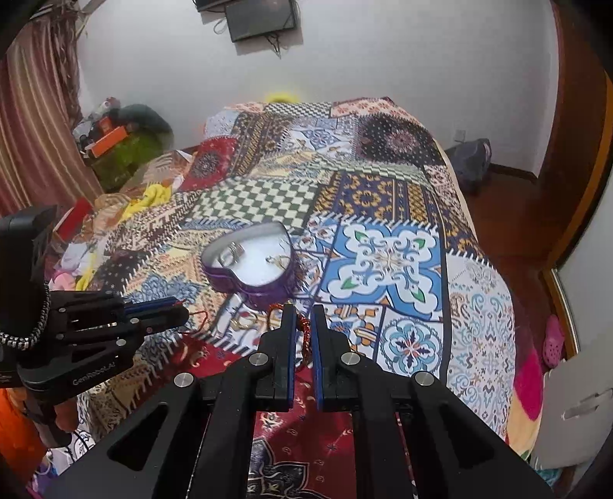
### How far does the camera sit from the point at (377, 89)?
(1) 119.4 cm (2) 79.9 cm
1

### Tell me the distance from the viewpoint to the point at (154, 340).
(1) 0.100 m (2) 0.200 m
2

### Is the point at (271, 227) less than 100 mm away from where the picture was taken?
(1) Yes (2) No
2

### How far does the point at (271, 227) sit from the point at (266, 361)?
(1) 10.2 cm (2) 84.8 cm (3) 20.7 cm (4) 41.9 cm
3

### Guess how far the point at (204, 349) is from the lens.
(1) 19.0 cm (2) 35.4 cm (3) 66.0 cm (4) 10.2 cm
1

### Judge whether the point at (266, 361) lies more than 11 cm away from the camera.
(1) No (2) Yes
1

